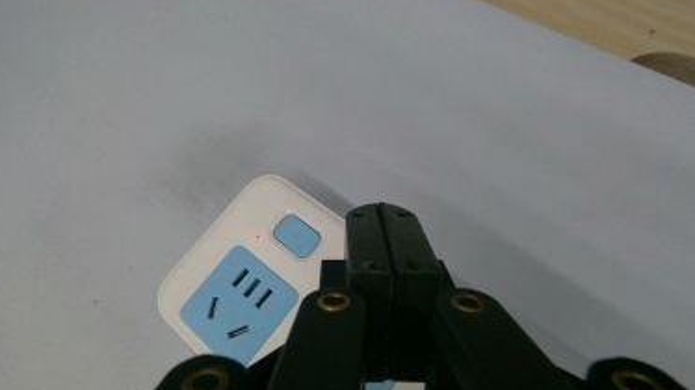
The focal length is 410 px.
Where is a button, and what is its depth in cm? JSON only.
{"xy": [296, 234], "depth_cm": 15.1}
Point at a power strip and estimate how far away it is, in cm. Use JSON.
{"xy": [242, 279], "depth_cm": 14.8}
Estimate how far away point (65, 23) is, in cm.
27.9
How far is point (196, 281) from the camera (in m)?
0.15
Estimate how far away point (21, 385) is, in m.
0.18
